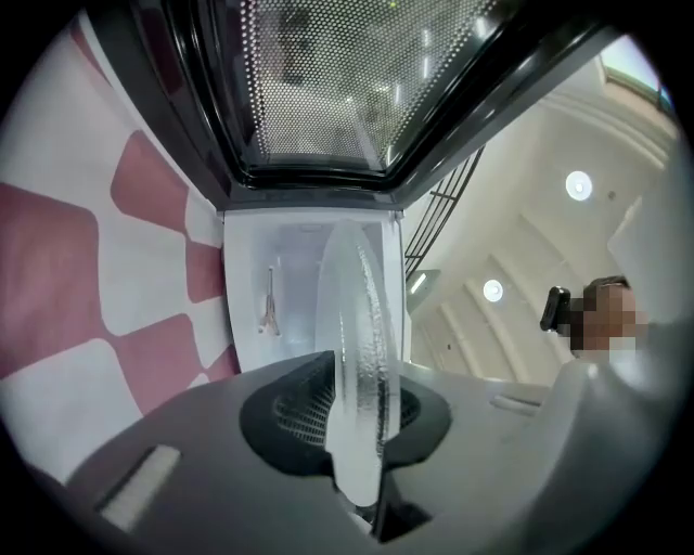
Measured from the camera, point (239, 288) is 178 mm away.
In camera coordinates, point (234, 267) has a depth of 175 mm.
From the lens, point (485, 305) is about 3917 mm away.
